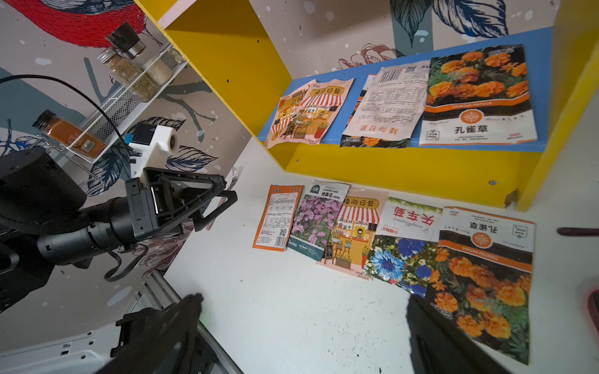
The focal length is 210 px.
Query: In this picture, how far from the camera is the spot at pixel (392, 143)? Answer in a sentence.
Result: I'd estimate 31.4 centimetres.
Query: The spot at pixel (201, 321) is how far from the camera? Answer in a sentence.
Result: I'd estimate 50.3 centimetres.
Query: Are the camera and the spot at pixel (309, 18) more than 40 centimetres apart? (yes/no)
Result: Yes.
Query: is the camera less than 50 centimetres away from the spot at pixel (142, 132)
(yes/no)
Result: Yes.
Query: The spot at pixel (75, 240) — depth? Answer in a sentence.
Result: Its depth is about 23.2 centimetres.
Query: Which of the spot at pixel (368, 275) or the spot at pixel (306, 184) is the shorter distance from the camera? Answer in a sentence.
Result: The spot at pixel (368, 275) is nearer the lens.
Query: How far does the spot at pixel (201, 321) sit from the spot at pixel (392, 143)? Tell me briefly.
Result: Close to 55.6 centimetres.
